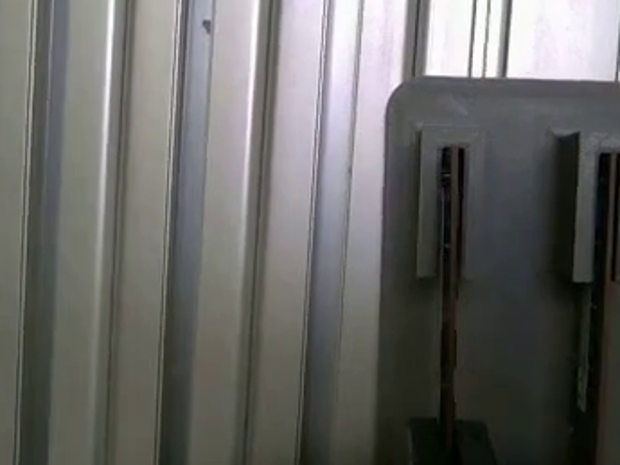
If I'm looking through this camera, how far away is the ram located at <446, 322>?
Answer:
The ram located at <446, 322> sits 178 millimeters from the camera.
depth of the surface at <182, 99>
Answer:
From the lens, the surface at <182, 99> is about 196 millimeters away.
What depth would a depth sensor at the camera report for the surface at <166, 336>?
Answer:
From the viewpoint of this photo, the surface at <166, 336> is 201 millimeters away.
